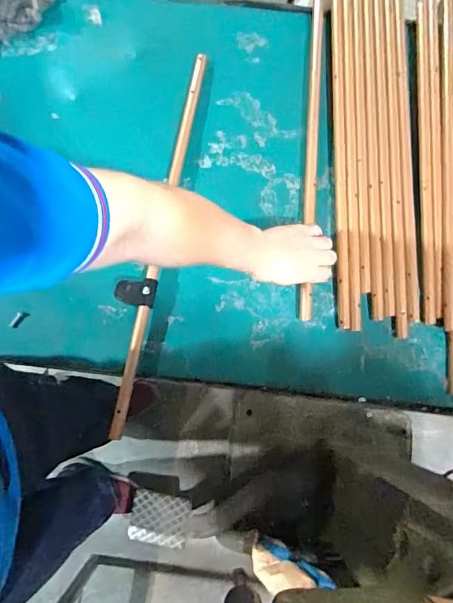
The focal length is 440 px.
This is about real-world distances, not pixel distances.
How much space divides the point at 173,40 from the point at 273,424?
101.4cm

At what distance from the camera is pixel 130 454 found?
4.474 ft

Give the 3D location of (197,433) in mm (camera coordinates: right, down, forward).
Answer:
(-91, 413, 1364)

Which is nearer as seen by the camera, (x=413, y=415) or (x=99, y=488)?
(x=99, y=488)

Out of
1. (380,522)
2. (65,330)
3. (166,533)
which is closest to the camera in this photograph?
(65,330)

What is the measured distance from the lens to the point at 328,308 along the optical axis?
65.1cm

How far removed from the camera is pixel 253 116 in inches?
27.74

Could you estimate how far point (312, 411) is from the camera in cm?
128.4

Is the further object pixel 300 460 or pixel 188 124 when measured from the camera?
pixel 300 460

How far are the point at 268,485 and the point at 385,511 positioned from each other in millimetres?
302

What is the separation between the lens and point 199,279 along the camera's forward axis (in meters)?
0.65

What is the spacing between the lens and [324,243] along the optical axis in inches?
24.09

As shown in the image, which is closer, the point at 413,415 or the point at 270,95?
the point at 270,95

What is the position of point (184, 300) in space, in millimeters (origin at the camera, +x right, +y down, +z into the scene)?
(-62, -1, 642)

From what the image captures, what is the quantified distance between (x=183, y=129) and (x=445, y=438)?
1336 millimetres

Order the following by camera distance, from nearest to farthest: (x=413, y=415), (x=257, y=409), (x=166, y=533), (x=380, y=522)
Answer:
(x=380, y=522) < (x=166, y=533) < (x=257, y=409) < (x=413, y=415)

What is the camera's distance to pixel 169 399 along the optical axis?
139.3 cm

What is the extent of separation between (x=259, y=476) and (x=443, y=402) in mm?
718

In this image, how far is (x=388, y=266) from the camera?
0.65 meters

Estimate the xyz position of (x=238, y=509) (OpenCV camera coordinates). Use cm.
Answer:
(3.4, 56.5, 118.6)

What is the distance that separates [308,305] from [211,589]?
108.2 cm

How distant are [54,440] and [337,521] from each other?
74.3 cm

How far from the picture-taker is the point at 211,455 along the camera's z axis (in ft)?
4.42
